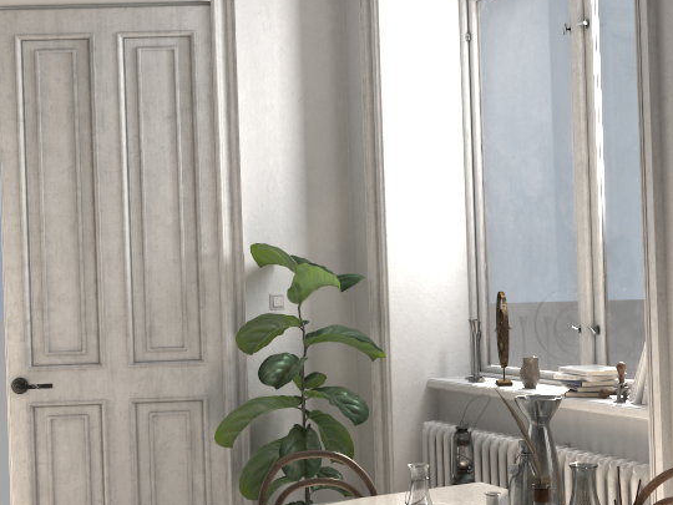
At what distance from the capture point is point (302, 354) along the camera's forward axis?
18.2ft

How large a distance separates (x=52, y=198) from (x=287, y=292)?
1.25m

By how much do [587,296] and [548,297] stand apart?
330mm

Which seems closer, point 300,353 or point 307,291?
point 307,291

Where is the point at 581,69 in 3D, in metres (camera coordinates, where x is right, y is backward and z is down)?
(1.04, -4.74, -0.78)

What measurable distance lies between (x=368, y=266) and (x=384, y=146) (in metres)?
0.59

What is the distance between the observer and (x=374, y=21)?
538 centimetres

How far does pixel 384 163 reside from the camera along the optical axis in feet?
17.6

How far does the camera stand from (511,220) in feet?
17.3

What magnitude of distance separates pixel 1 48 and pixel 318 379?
2.22 meters

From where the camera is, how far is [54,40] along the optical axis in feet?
17.6

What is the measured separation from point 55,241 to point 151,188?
529 millimetres

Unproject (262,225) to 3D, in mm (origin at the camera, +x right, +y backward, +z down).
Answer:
(-367, -5459, -135)

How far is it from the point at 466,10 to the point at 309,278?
1.62 m

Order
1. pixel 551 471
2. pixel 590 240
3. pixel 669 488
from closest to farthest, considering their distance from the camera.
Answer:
pixel 551 471 → pixel 669 488 → pixel 590 240

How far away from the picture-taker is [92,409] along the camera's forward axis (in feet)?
17.5

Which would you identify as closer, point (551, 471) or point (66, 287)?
point (551, 471)

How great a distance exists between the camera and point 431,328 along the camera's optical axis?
214 inches

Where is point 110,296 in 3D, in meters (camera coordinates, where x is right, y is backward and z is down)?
(-1.10, -5.33, 0.21)

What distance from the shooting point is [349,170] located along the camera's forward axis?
18.6ft

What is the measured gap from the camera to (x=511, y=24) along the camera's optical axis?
5258 millimetres

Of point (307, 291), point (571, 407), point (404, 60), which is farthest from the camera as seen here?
point (404, 60)

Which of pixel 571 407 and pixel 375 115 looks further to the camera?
pixel 375 115
